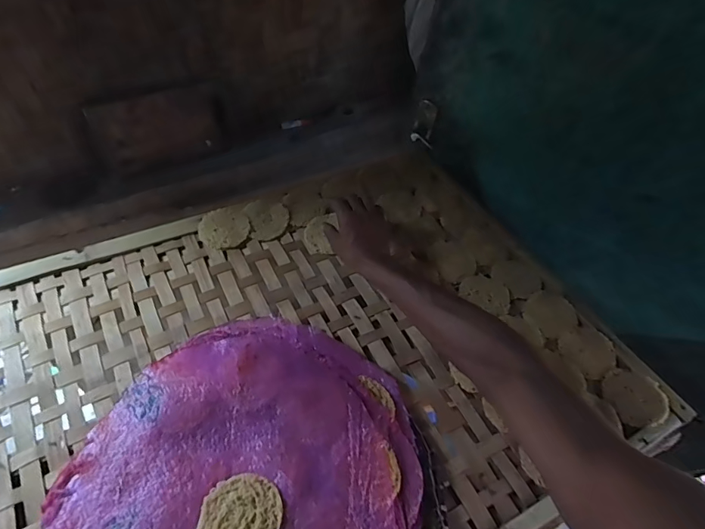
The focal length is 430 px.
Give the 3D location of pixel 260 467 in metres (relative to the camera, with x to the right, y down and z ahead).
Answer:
(-0.097, 0.214, 0.451)

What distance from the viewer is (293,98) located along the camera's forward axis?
40.09 inches

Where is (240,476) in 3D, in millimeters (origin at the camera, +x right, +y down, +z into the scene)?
(-115, 219, 442)

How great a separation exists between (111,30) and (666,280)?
98.8cm

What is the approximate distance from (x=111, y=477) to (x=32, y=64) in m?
0.697

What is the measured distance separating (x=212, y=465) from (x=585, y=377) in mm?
487

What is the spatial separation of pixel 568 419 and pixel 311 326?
0.349m

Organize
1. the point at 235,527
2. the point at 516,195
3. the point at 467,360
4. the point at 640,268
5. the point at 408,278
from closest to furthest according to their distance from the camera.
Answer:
the point at 235,527 < the point at 467,360 < the point at 408,278 < the point at 640,268 < the point at 516,195

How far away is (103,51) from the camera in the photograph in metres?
0.756

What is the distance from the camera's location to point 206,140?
953 millimetres

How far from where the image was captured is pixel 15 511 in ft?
1.478

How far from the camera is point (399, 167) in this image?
0.831 m

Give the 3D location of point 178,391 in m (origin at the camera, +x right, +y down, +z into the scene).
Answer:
(-0.199, 0.145, 0.490)

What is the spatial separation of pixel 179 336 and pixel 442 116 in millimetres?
586

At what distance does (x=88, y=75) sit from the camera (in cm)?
77.2

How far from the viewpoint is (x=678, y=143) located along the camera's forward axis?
1.865 feet

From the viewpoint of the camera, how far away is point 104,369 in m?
0.554

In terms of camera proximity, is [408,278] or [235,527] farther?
[408,278]

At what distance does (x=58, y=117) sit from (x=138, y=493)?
0.713 metres

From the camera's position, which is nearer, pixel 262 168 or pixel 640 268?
pixel 640 268

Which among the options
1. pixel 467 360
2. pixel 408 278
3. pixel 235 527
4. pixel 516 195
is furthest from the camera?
pixel 516 195

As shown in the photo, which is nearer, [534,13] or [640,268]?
[534,13]

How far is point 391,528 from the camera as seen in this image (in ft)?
1.404
